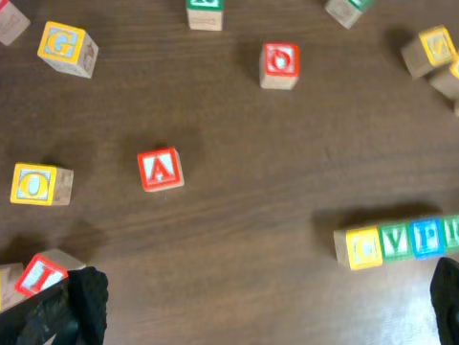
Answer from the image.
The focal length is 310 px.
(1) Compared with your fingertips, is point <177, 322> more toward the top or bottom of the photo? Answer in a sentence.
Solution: Point <177, 322> is nearer the bottom of the photo than the fingertips.
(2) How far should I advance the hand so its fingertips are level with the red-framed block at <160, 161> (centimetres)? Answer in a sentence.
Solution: To be level with the red-framed block at <160, 161>, the gripper must still advance 16.0 centimetres.
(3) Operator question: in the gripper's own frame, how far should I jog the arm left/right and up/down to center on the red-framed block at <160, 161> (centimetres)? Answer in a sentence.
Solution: Move the gripper 8.0 centimetres to the left and 3.0 centimetres down.
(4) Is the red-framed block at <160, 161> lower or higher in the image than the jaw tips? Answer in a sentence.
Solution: In the image, the red-framed block at <160, 161> appears higher than the jaw tips.
